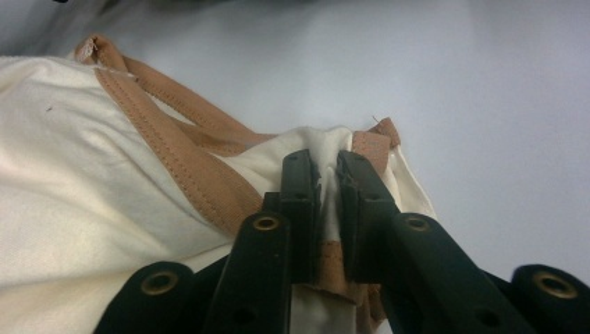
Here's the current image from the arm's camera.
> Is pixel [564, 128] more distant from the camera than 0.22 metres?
No
